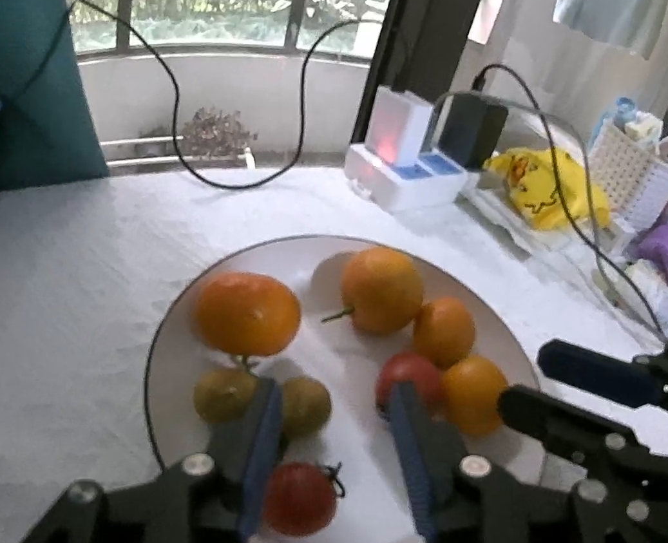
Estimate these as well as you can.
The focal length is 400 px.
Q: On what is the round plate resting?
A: A white cloth-like surface
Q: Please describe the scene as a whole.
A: A pale plate with a dark rim holds orange, red and greenish produce, with the black jaws of a gripper reaching in from the bottom of the view. Behind it are white and black electrical adapters, dark cables, a yellow item with a printed design and a light woven basket. A window with greenery outside is visible in the background.
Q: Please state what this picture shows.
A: The picture shows the dark jaws of a gripper over a round plate holding several small fruits and tomatoes.
Q: Could you check if the greenish fruit at (308,402) is closer to the camera than 0.08 m? Write 1 for yes and 0 for no.
A: 0
Q: What's the depth of the red tomato at (300,498) in this frame (m)? Roughly is fine. Digits only.
A: 0.11
